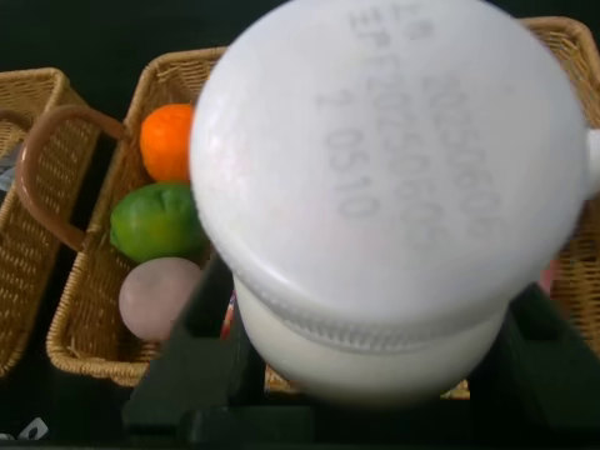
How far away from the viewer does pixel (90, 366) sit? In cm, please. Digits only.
26.7

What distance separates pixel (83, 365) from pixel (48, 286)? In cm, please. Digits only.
16.1

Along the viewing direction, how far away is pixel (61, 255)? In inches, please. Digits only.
16.1

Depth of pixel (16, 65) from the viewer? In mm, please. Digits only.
562

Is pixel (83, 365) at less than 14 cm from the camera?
nope

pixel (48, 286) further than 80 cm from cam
nope

